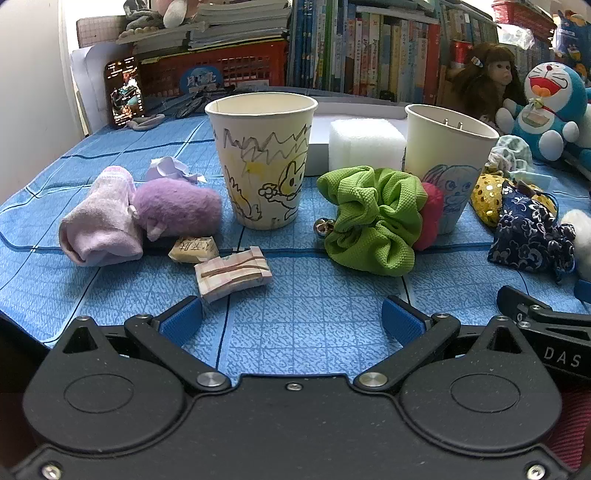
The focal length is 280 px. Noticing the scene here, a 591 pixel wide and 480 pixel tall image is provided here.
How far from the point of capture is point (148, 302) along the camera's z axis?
0.498ft

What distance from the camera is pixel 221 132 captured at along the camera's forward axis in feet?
0.531

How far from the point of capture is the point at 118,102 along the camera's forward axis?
459 mm

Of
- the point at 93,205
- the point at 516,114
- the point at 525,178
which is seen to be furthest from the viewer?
the point at 516,114

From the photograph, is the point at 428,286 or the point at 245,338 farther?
the point at 428,286

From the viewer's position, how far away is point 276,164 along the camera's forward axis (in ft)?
0.566

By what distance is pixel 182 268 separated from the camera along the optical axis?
0.571 ft

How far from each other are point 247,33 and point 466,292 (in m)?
0.578

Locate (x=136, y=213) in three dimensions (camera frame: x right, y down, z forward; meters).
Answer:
(-0.107, -0.013, 0.165)

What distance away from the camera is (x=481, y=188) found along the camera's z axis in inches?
8.60

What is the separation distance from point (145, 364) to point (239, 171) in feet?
0.458

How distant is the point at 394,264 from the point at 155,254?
0.164 meters

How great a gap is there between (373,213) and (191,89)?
22.30 inches

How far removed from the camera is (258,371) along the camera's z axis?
0.403ft

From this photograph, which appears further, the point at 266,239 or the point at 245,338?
the point at 266,239

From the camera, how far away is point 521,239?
0.542ft

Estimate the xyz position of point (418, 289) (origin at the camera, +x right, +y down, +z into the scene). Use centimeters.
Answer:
(8.0, 3.7, 16.3)

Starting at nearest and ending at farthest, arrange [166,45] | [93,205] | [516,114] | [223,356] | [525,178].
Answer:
1. [223,356]
2. [93,205]
3. [525,178]
4. [516,114]
5. [166,45]

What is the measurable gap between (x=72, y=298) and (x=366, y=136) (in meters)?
0.254

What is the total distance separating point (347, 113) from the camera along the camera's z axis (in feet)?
1.458

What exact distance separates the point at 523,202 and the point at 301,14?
0.552 m

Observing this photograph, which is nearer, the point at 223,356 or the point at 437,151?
the point at 223,356

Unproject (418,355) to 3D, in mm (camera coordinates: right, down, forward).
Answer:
(35, 35, 67)
